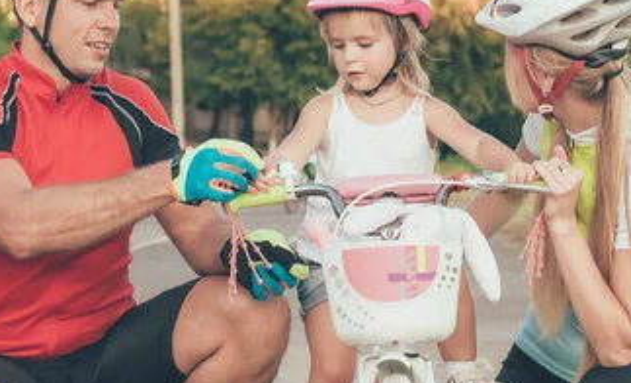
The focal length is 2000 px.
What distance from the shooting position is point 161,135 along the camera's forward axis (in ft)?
19.9

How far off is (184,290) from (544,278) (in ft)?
3.65

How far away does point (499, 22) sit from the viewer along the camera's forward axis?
5484 millimetres

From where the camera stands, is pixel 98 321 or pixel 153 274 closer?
pixel 98 321

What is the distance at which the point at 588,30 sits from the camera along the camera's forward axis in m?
5.40

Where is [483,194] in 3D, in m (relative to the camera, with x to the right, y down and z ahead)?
(0.49, 0.01, 5.85)

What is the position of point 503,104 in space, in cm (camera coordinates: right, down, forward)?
(553, -256, 5918)

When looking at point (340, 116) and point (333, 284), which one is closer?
point (333, 284)

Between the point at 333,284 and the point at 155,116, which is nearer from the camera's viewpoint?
the point at 333,284

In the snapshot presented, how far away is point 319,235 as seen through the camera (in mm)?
4827

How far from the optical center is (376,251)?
467 cm

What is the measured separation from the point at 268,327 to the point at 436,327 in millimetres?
1147

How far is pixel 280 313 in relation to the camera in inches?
229

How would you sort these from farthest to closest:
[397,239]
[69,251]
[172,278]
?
[172,278] > [69,251] > [397,239]

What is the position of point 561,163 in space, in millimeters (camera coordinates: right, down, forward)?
(631, -73, 5139)

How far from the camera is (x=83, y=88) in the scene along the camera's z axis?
5977mm

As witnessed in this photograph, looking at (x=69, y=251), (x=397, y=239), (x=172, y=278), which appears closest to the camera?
(x=397, y=239)

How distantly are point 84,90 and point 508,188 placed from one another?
156 cm

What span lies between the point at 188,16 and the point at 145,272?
42106mm

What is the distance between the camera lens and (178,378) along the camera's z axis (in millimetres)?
5875

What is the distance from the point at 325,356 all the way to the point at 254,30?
174 ft

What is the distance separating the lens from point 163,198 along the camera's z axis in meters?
5.25

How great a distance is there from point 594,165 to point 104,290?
60.4 inches
